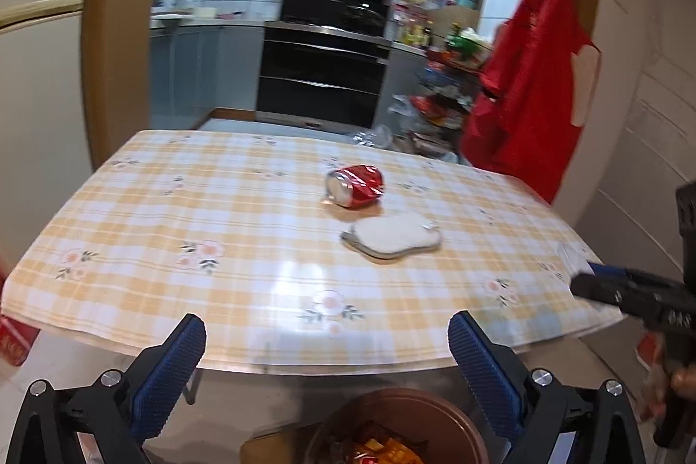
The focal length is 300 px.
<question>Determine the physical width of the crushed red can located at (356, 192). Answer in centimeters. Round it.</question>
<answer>10 cm</answer>
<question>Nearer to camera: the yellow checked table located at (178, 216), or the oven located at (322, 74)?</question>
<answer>The yellow checked table</answer>
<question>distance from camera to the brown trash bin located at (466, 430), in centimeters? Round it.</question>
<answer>33 cm</answer>
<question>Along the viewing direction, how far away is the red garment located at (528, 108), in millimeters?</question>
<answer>713 mm</answer>
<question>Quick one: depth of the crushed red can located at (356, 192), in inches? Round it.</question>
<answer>19 in</answer>
